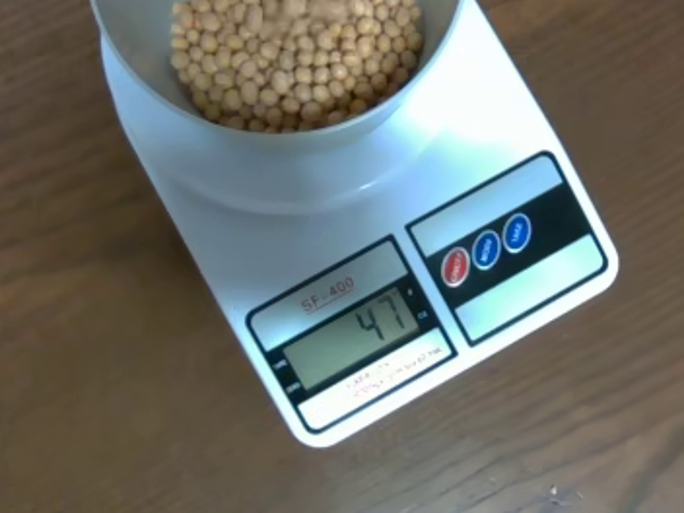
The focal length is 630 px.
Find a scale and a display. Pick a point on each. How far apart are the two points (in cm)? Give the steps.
Scale: pixel (397, 239), depth ≈ 25.1 cm
Display: pixel (379, 321), depth ≈ 25.2 cm
Offset in the image plane ≈ 3.3 cm
Depth offset = 25.2 − 25.1 = 0.1 cm
Straight-line distance = √(offset in the image plane² + depth offset²) = √(3.3² + 0.1²) = 3.3 cm
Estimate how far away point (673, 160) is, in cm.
27.8
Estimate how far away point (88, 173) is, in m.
0.271
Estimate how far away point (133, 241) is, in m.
0.269
